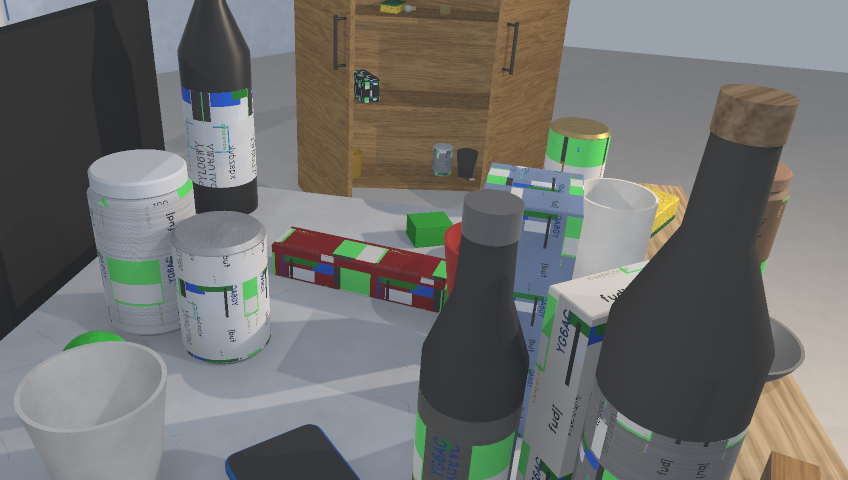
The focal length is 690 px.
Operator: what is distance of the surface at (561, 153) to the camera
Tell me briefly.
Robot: About 833 mm from the camera.
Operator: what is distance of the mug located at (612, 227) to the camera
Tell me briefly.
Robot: About 673 mm from the camera.
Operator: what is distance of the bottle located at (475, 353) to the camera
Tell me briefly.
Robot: About 357 mm from the camera.
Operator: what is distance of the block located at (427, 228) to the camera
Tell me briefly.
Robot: About 769 mm from the camera.
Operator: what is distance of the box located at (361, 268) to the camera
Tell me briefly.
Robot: About 669 mm from the camera.
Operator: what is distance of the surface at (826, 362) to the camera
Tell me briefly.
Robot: About 1761 mm from the camera.
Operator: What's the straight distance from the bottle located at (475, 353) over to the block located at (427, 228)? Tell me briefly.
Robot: Just about 419 mm.
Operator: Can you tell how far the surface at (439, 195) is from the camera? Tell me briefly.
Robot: Roughly 2517 mm from the viewpoint.
